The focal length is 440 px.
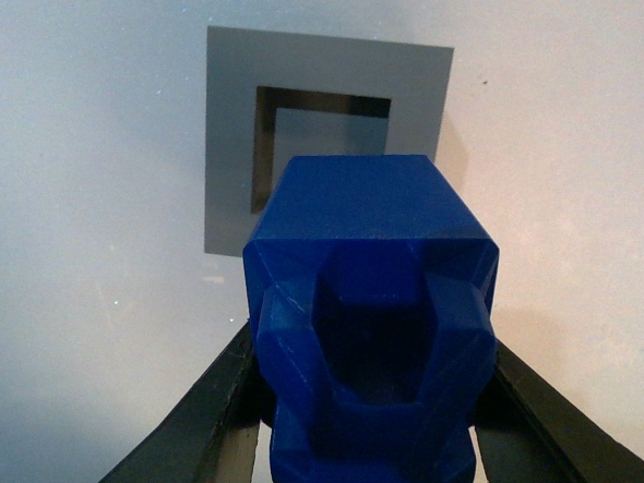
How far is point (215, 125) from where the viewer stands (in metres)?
0.167

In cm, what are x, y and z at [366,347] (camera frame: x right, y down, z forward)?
(0.8, 2.0, 8.1)

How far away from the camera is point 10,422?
1.036 feet

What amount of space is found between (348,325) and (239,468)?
31 mm

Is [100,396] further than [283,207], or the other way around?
[100,396]

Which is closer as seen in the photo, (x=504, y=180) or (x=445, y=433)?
(x=445, y=433)

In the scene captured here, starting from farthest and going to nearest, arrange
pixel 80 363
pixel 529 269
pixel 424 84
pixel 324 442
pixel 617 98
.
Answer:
pixel 80 363, pixel 529 269, pixel 617 98, pixel 424 84, pixel 324 442

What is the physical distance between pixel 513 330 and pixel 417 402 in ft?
0.725

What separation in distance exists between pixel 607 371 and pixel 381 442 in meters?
0.262

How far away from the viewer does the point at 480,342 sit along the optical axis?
0.223 feet

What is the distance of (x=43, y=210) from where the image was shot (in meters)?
0.265

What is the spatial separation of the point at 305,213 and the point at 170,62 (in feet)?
0.621

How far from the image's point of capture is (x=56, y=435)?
1.037ft

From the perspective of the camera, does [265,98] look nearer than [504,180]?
Yes

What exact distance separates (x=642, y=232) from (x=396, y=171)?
20.1 centimetres

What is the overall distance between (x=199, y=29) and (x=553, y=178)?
0.680 ft

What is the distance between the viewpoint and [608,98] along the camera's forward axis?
0.220 m

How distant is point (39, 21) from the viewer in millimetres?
234

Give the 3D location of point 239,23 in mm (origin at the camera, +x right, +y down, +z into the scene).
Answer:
(-43, -114, 227)

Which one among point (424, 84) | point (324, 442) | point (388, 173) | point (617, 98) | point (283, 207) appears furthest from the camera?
point (617, 98)

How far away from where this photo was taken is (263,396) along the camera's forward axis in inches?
3.36

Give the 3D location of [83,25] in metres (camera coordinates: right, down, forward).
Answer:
(-0.128, -0.116, 0.233)

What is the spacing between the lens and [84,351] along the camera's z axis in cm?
29.3
